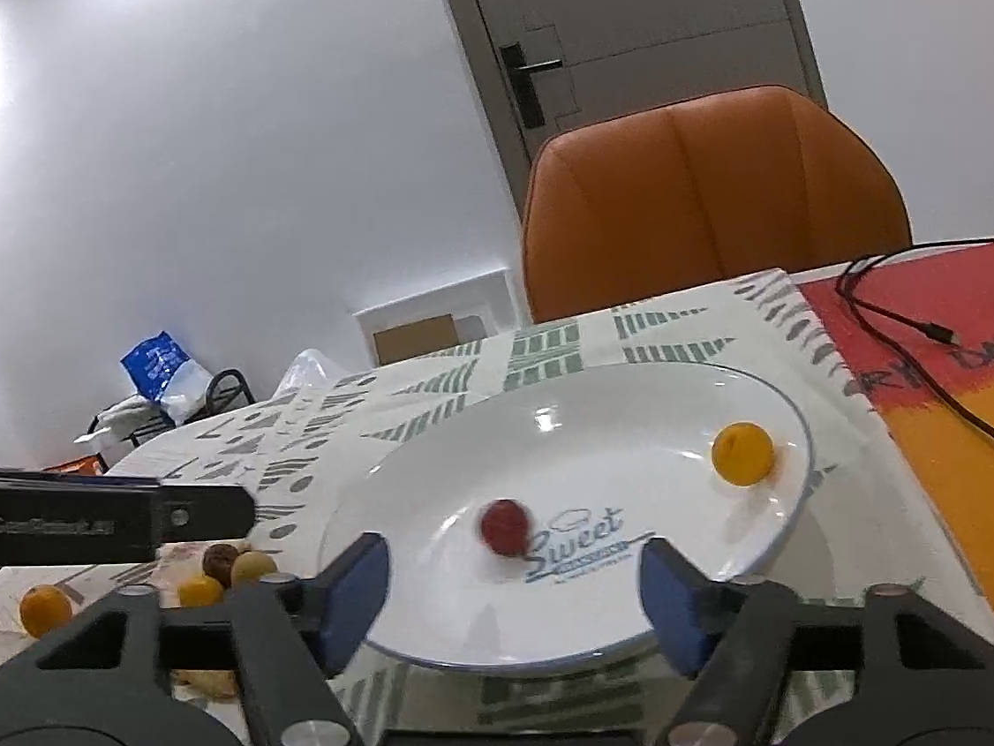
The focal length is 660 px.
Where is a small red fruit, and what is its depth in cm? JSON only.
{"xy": [506, 525], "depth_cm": 28.1}
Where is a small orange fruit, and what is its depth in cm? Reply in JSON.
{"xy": [741, 455], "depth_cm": 24.6}
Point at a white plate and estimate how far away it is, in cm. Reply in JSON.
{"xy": [581, 409], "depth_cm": 34.5}
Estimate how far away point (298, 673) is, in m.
0.068
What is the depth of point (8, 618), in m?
0.364
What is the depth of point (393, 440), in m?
0.442
